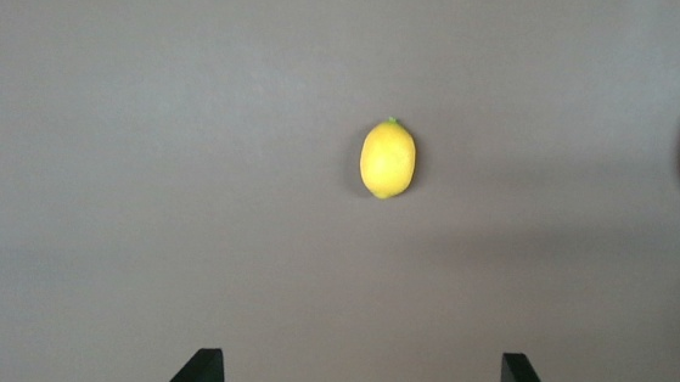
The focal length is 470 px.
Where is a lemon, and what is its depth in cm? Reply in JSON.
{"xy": [387, 158], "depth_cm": 52.2}
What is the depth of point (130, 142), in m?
0.572
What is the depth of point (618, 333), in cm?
60.9
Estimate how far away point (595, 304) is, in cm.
60.3
